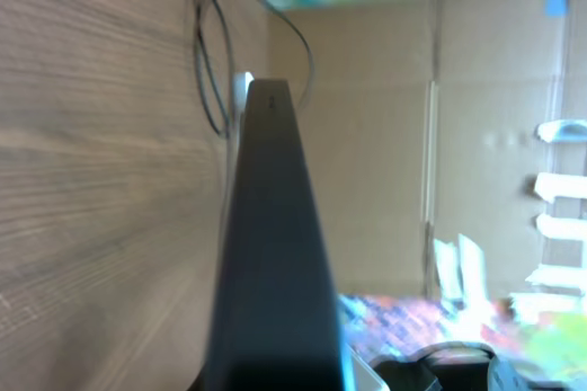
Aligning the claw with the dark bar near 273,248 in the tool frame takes 1mm to the right and 40mm up.
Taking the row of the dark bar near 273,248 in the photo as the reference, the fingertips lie below it.
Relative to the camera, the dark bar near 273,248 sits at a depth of 58mm.
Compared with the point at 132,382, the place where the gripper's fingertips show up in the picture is higher.
